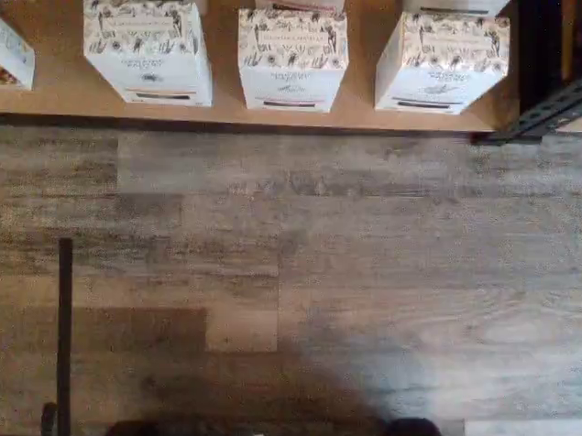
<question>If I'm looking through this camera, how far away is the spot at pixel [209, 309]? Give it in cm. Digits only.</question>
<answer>83.6</answer>
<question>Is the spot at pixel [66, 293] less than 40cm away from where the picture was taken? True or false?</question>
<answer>false</answer>
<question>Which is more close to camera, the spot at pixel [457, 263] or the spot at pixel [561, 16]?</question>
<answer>spot at pixel [561, 16]</answer>
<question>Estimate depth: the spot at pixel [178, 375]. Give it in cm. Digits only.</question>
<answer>82.8</answer>
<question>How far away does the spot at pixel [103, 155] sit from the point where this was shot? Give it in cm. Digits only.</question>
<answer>85.3</answer>
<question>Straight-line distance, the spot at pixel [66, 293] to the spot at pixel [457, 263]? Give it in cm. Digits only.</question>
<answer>59.7</answer>
